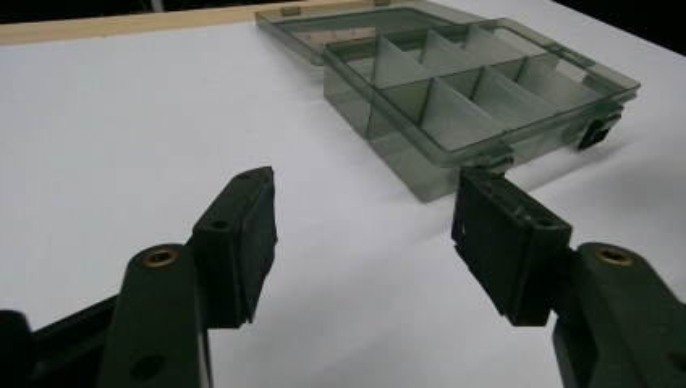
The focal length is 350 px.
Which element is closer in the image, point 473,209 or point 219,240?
point 219,240

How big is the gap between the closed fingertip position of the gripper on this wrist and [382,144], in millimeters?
124

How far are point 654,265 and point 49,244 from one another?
1.033 feet

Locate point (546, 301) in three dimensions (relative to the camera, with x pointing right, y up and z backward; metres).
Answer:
(0.047, -0.025, -0.081)

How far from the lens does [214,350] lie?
5.52 inches

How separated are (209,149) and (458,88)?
17.5cm

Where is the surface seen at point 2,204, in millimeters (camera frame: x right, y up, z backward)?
(-172, -5, -176)

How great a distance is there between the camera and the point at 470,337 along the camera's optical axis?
0.156 m

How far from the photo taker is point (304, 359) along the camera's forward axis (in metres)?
0.141

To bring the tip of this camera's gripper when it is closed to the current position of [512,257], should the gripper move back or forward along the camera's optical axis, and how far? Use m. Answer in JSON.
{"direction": "back", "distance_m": 0.026}

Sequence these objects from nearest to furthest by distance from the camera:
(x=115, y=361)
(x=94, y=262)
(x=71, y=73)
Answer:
1. (x=115, y=361)
2. (x=94, y=262)
3. (x=71, y=73)

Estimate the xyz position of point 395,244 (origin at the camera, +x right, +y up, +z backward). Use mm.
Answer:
(28, -27, -186)

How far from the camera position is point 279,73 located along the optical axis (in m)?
0.294

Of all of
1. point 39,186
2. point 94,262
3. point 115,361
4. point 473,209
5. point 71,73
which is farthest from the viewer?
point 71,73

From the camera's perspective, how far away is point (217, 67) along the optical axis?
29.0cm

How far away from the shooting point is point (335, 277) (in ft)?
0.554

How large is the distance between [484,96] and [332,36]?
165mm

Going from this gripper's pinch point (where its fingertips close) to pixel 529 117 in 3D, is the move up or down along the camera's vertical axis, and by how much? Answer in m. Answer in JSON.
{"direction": "up", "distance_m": 0.046}

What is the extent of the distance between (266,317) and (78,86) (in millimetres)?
229

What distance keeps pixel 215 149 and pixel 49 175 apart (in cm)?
8.9

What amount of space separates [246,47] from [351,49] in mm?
115

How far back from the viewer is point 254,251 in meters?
0.082

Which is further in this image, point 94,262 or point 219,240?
point 94,262

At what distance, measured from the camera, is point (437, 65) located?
285 millimetres

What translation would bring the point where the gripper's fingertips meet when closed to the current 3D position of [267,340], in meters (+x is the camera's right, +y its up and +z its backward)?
(-0.036, -0.065, -0.037)

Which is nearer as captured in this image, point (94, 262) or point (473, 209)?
point (473, 209)

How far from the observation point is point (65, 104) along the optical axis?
23.6 centimetres
